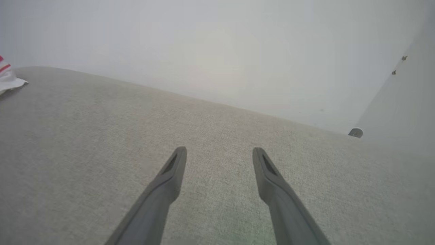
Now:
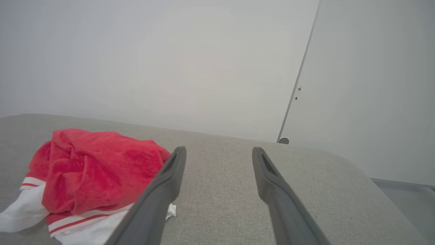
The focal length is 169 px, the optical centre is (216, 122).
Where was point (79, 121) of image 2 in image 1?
[90, 79]
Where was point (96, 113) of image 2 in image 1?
[119, 72]
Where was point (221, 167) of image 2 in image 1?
[291, 183]
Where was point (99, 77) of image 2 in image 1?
[120, 25]
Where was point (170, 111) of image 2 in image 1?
[205, 77]
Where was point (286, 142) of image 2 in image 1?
[359, 134]
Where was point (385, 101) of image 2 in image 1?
out of view
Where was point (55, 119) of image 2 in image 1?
[65, 76]
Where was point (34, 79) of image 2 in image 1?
[54, 28]
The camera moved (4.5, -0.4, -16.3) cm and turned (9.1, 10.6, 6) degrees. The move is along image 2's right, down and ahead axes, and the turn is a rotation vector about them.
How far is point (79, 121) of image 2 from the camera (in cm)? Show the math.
In image 1: (90, 79)
Lens distortion: small
Without the rotation = (90, 79) rotated by (-9.1, -10.6, -6) degrees = (34, 119)
Shift in x = 34 − 79 = -45 px
Pixels from centre = 34 − 216 = -182 px
Depth = (focal length × move right − pixels from centre × move ahead) ÷ shift = (169 × 4.5 − (-182) × (-16.3)) ÷ (-45) = (760.5 − 2966.6) ÷ (-45) = -2206.1 ÷ (-45) = 49.0 cm
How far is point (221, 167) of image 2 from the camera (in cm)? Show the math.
In image 1: (291, 183)
Lens distortion: small
Without the rotation = (291, 183) rotated by (-9.1, -10.6, -6) degrees = (267, 203)
Shift in x = 267 − 221 = 46 px
Pixels from centre = 267 − 216 = 51 px
Depth = (focal length × move right − pixels from centre × move ahead) ÷ shift = (169 × 4.5 − 51 × (-16.3)) ÷ 46 = (760.5 − (-831.3)) ÷ 46 = 1591.8 ÷ 46 = 34.6 cm
